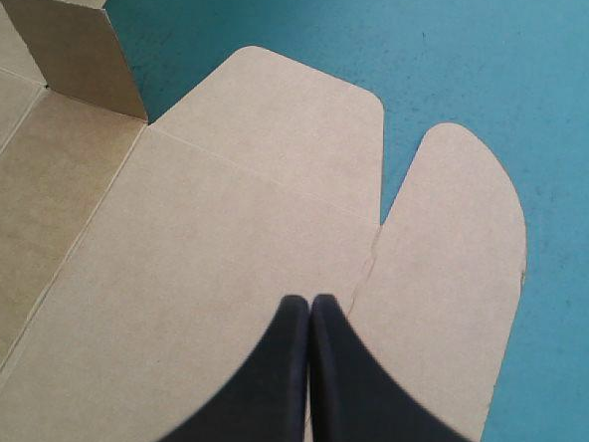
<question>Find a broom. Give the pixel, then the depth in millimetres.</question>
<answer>not visible</answer>
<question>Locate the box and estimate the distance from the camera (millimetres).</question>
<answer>183,264, 319 mm</answer>
